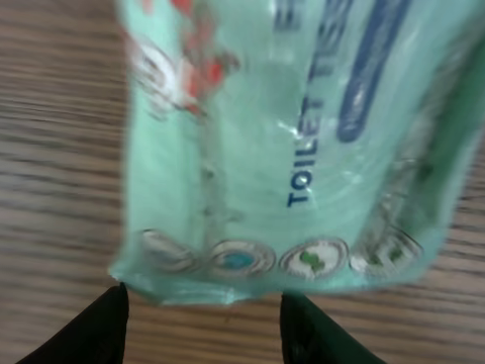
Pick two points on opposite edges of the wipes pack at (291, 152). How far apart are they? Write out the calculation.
Actual size ≈ 8.7 cm
Endpoints: (127, 152), (474, 152)
Size in pixels = 474 − 127 = 347 px
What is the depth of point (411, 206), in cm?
8.8
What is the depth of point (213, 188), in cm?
8.2
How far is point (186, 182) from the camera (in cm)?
8.3
